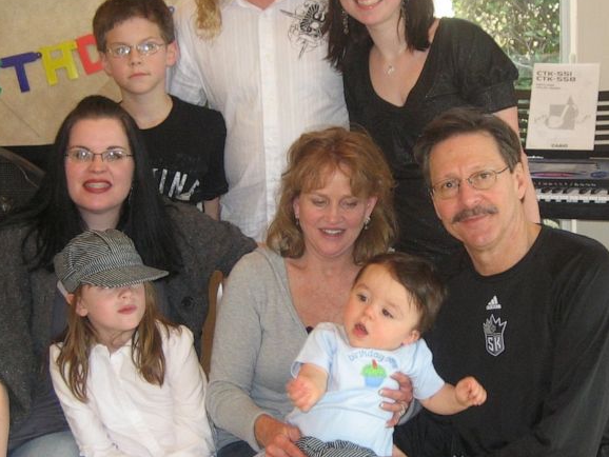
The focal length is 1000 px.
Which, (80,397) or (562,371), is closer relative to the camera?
(562,371)

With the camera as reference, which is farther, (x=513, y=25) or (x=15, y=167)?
(x=513, y=25)

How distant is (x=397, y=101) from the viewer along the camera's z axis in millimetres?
2125

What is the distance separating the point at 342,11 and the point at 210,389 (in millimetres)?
902

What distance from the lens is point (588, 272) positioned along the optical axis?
1.55 m

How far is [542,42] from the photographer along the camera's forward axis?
134 inches

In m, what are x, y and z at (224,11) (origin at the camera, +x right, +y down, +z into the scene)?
(-0.19, -0.52, 2.40)

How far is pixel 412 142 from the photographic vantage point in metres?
2.11

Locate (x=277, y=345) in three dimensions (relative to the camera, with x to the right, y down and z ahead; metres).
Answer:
(-0.05, 0.22, 1.86)

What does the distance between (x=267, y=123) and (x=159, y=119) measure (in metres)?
0.24

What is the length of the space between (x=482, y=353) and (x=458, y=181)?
0.29 meters

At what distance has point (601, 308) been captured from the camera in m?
1.53

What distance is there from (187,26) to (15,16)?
1337 millimetres

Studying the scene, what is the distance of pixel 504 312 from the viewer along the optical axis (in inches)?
64.2

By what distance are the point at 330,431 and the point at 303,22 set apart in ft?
3.54

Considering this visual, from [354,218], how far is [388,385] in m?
0.35

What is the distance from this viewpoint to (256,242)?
2188 mm

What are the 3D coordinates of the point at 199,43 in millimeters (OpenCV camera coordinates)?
(-249, -442, 2425)

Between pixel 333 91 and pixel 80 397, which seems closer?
pixel 80 397

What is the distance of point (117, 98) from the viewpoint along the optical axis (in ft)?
11.8

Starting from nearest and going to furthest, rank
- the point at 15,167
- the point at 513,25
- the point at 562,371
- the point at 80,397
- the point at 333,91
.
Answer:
the point at 562,371, the point at 80,397, the point at 333,91, the point at 15,167, the point at 513,25

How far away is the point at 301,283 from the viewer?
1.89m

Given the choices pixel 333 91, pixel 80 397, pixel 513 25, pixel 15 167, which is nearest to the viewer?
pixel 80 397
